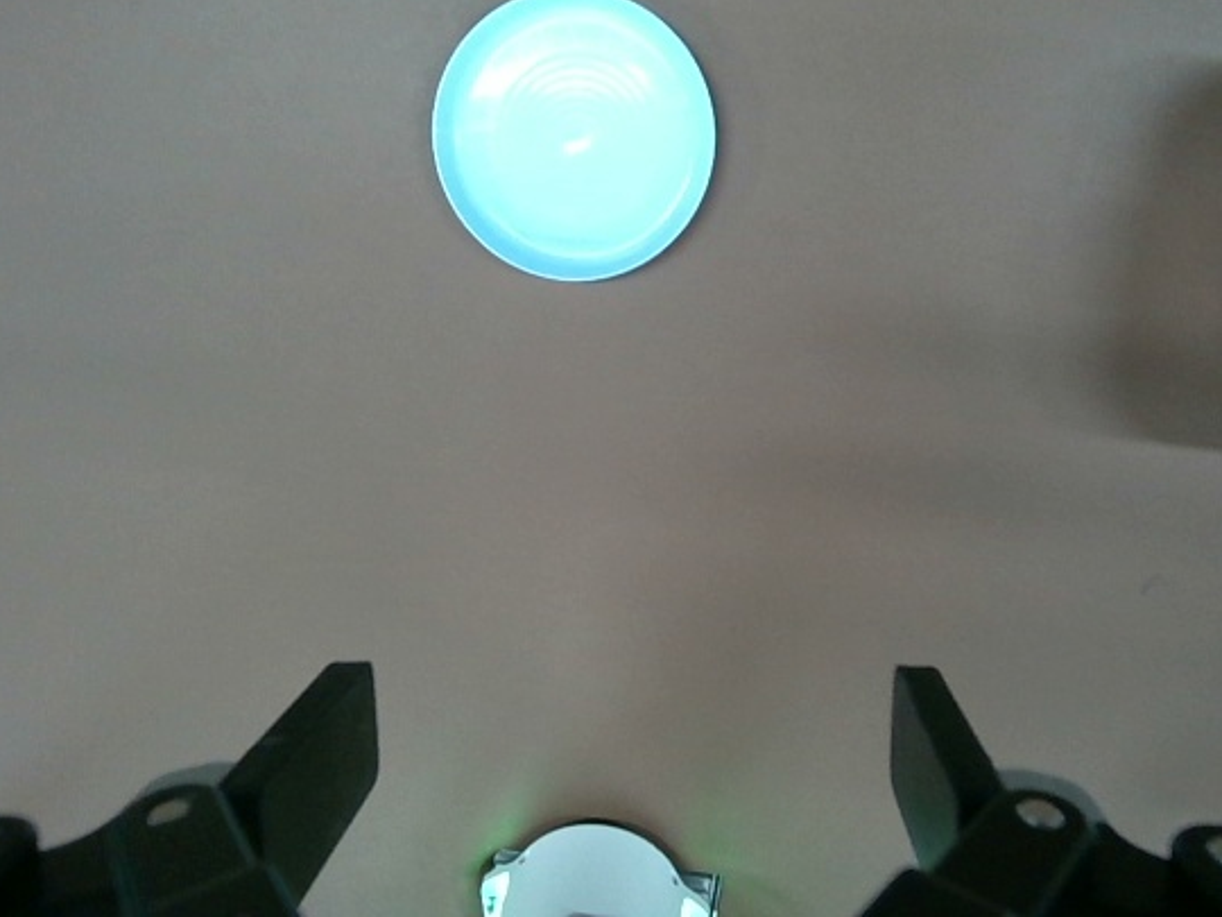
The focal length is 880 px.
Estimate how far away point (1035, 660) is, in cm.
66.1
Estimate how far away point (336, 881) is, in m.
0.736
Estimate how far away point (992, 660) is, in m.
0.663
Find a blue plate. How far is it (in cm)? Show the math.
Location: (573, 103)
Edge pixels: (433, 133), (713, 133)
Size in pixels = 713 - 433 = 280 px
Actual size ~ 18.4 cm
Distance from the camera = focal length * actual size / size in pixels = 880 * 18.4 / 280 = 57.8 cm
